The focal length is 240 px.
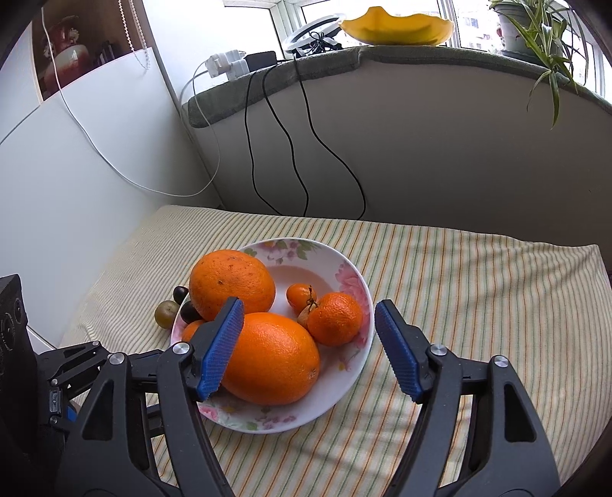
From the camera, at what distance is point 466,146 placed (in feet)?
0.918

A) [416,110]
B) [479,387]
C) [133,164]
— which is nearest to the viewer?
[479,387]

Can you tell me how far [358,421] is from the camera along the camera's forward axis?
12.7 centimetres

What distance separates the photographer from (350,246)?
24.9 cm

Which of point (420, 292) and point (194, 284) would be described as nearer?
point (194, 284)

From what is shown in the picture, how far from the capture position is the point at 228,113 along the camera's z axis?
41.2 cm

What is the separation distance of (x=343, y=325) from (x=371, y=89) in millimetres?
323

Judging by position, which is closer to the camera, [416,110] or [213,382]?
[213,382]

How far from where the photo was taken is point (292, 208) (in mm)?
526

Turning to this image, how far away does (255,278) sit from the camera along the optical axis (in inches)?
6.85

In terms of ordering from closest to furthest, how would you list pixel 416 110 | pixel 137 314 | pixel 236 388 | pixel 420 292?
pixel 236 388 < pixel 420 292 < pixel 137 314 < pixel 416 110

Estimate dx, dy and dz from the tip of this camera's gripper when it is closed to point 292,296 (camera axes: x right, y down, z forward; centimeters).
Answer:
(-1.4, 0.9, 6.3)

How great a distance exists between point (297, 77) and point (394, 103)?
0.520 ft

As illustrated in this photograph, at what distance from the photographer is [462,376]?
55 mm

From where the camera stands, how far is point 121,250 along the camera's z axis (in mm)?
392

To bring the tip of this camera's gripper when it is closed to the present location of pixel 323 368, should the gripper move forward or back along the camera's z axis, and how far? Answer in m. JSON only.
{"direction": "forward", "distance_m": 0.020}

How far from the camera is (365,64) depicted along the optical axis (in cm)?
26.2

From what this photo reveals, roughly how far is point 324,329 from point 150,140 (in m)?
0.560

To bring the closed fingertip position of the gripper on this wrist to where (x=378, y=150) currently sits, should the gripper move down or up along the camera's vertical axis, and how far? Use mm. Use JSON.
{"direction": "up", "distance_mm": 187}

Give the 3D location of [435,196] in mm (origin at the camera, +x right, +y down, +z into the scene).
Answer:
(228, -80, 369)

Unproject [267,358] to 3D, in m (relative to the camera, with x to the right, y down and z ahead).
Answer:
(-0.022, 0.064, 0.116)

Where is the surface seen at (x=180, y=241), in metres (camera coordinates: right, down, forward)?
(-0.207, 0.000, 0.347)

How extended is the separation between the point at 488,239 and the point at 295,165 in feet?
1.155

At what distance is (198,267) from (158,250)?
0.243 m

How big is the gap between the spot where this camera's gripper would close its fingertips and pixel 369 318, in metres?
0.051

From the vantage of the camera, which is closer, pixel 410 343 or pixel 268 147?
pixel 410 343

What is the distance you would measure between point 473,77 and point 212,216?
0.461 m
